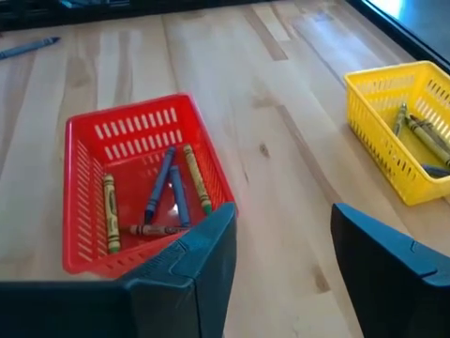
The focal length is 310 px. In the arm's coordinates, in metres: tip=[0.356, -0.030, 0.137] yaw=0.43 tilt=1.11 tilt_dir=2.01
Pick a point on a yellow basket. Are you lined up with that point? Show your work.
Yellow basket: pixel (415, 84)
Going straight down, the gripper lands at: (279, 334)
Gap right in the picture: about 0.163 m
Gap up in the picture: about 0.249 m
Picture right, in the arm's axes = (cos(yaw), sin(yaw)) = (cos(0.43), sin(0.43)) = (0.909, 0.417)
Picture up, in the arm's axes = (-sin(yaw), cos(yaw)) = (-0.417, 0.909)
Move = gap right * picture right + gap up * picture up = 0.163 * (0.909, 0.417) + 0.249 * (-0.417, 0.909) = (0.044, 0.294) m
Goal = tip + move = (0.356, -0.030) + (0.044, 0.294) = (0.400, 0.264) m
Length of the move = sqrt(0.044^2 + 0.294^2) = 0.297 m
Lined up (within 0.02 m)? 0.297 >= 0.02, so no
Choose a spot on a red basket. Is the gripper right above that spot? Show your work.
Red basket: pixel (121, 136)
Going straight down, the gripper lands at: (279, 334)
Gap right in the picture: about -0.149 m
Gap up in the picture: about 0.162 m
Picture right, in the arm's axes = (cos(yaw), sin(yaw)) = (cos(0.43), sin(0.43)) = (0.909, 0.417)
Picture up, in the arm's axes = (-sin(yaw), cos(yaw)) = (-0.417, 0.909)
Move = gap right * picture right + gap up * picture up = -0.149 * (0.909, 0.417) + 0.162 * (-0.417, 0.909) = (-0.203, 0.085) m
Goal = tip + move = (0.356, -0.030) + (-0.203, 0.085) = (0.153, 0.055) m
Length of the move = sqrt((-0.203)^2 + 0.085^2) = 0.220 m
Lined up (within 0.02 m)? 0.220 >= 0.02, so no
